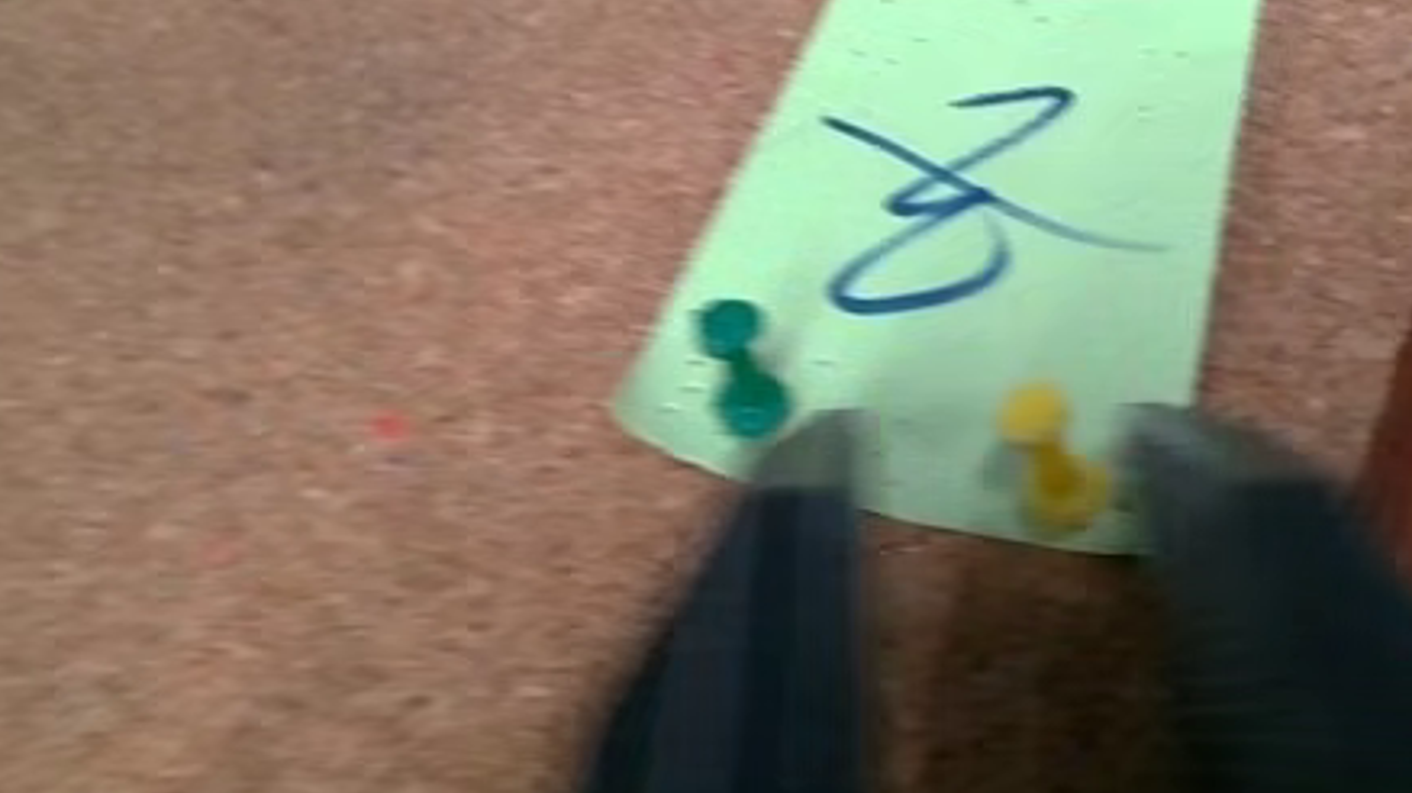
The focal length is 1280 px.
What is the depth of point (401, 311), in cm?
15.1
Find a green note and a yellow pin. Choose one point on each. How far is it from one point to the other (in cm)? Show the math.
Green note: pixel (968, 207), depth ≈ 14.7 cm
Yellow pin: pixel (1062, 485), depth ≈ 11.9 cm
Gap in the image plane ≈ 3.1 cm
Depth gap = 14.7 − 11.9 = 2.8 cm
Straight-line distance = √(gap in the image plane² + depth gap²) = √(3.1² + 2.8²) = 4.2 cm
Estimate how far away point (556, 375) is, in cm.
14.0
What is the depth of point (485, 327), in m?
0.15
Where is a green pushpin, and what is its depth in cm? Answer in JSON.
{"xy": [755, 404], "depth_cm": 13.0}
